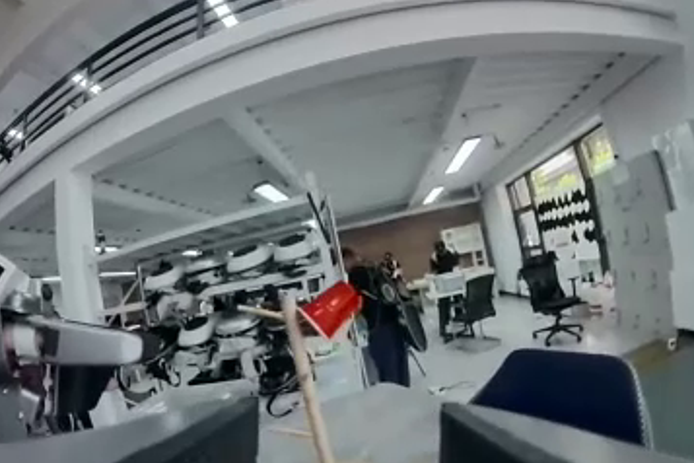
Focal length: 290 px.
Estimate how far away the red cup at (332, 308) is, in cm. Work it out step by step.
Actual size ≈ 8.2 cm
Endpoints: (311, 325), (355, 290)
Size in the image = √((355 − 311)² + (325 − 290)²) = 56 px
Distance from the camera = focal length × actual size / size in the image = 290 × 8.2 / 56 = 42.5 cm
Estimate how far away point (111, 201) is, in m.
2.894
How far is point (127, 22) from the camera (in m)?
1.976
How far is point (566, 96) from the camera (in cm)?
285.1
